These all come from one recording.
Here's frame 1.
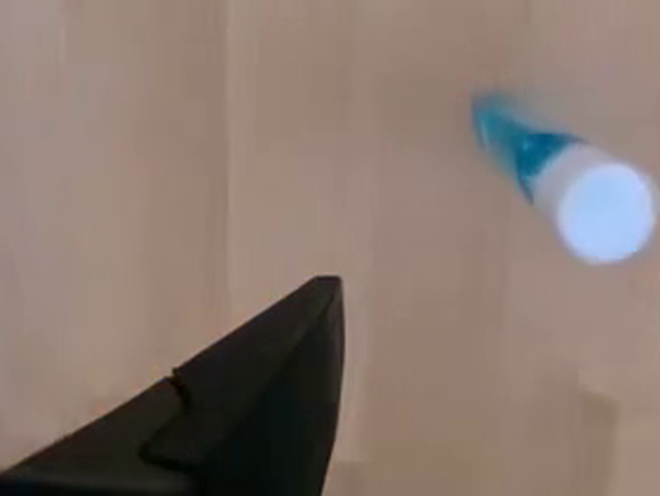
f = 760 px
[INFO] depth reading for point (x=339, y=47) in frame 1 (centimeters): 24
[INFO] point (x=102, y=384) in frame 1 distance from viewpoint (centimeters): 28
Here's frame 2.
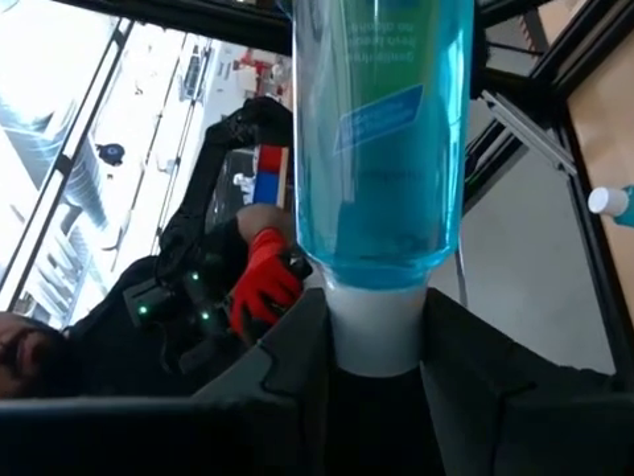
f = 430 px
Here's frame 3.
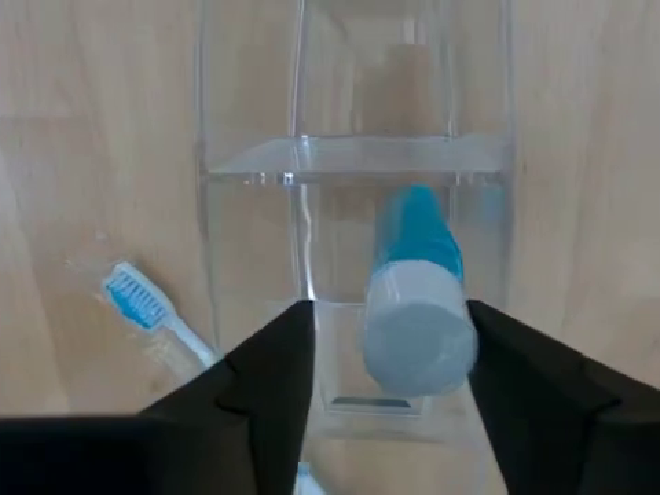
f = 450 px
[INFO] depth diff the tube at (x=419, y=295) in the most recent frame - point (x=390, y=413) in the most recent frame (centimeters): -12
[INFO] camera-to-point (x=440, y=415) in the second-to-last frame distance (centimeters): 8
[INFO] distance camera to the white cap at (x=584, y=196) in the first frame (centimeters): 16
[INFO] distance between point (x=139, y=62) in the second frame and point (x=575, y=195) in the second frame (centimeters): 371
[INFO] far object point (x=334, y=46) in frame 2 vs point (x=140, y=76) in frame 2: point (x=140, y=76) in frame 2
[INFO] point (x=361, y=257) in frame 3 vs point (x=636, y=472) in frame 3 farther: point (x=361, y=257) in frame 3
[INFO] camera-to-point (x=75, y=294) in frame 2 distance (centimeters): 292
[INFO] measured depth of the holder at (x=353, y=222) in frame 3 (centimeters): 18
